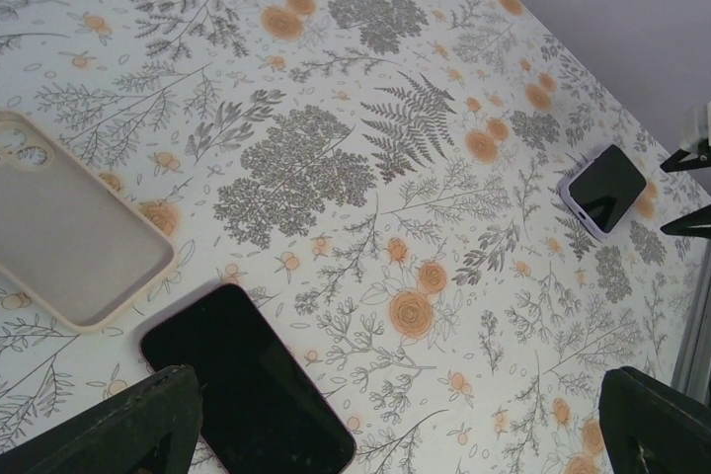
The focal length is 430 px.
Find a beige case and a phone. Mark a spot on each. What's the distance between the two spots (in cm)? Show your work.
Beige case: pixel (63, 237), depth ≈ 26.7 cm
Phone: pixel (607, 185), depth ≈ 51.7 cm
Offset in the image plane ≈ 47.3 cm
Depth offset = 51.7 - 26.7 = 25.0 cm
Distance = √(offset in the image plane² + depth offset²) = √(47.3² + 25.0²) = 53.5 cm
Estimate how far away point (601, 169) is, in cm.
52.6
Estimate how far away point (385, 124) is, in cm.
42.1
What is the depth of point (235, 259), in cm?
30.8
